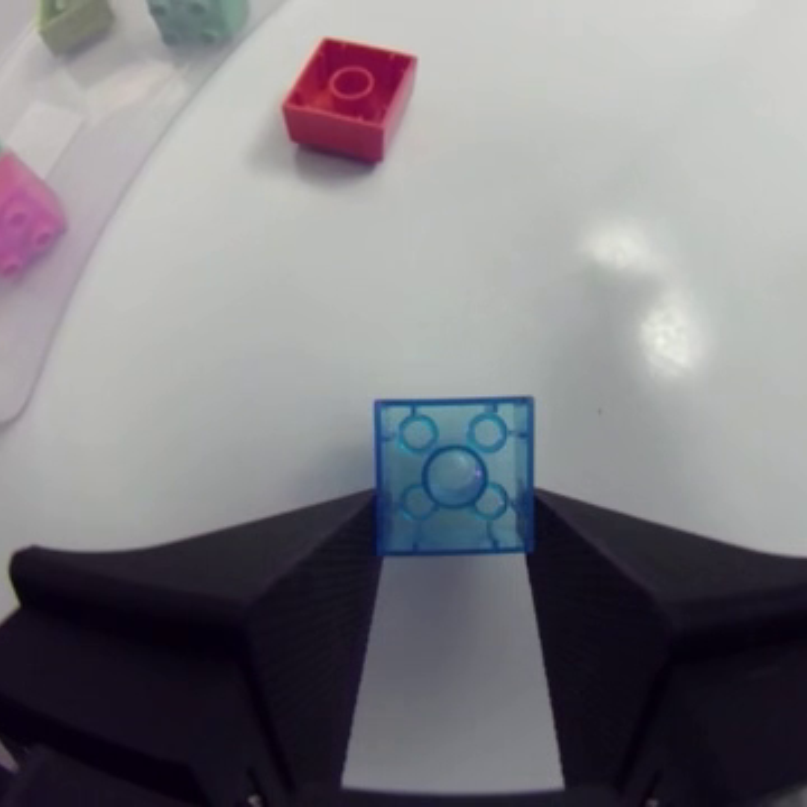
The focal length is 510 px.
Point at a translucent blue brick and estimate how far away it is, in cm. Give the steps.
Pixel: (456, 476)
Edges: (377, 476), (532, 476)
Size in pixels = 532 − 377 = 155 px
Actual size ≈ 3.2 cm
Depth = focal length × actual size ÷ size in pixels = 510 × 3.2 ÷ 155 = 10.5 cm
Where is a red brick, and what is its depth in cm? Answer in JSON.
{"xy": [350, 101], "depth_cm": 13.2}
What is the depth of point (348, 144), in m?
0.14
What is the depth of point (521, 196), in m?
0.15
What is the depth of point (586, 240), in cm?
15.5
